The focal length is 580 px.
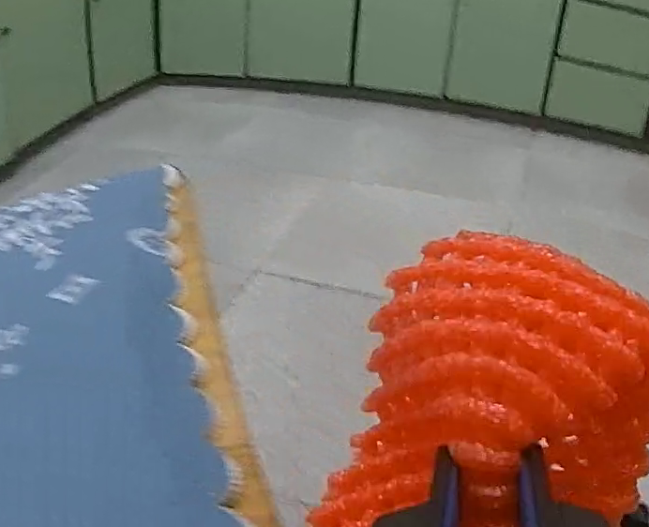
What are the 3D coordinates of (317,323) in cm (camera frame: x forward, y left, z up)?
(110.2, 1.4, -11.2)

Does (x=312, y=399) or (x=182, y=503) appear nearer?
(x=182, y=503)

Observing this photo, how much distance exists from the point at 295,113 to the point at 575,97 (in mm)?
1016

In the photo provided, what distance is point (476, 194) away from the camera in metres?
1.54

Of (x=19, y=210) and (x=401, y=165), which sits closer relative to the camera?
(x=19, y=210)

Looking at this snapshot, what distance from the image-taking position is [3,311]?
0.30 m

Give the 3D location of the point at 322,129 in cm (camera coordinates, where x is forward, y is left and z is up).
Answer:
(194.5, 2.2, 45.3)

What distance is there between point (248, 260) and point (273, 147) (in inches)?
25.62

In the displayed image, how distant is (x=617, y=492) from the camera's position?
121 millimetres

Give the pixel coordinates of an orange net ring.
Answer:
(519, 359)

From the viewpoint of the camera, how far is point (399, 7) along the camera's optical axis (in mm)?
1972

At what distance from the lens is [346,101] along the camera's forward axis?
2204 millimetres

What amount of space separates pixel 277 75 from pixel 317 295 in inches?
56.02

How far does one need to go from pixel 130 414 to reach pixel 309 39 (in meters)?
2.15

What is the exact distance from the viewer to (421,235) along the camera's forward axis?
1.36 m

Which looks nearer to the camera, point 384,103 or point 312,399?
point 312,399

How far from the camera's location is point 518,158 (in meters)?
1.77

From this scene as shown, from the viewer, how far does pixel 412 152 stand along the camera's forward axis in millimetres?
1784
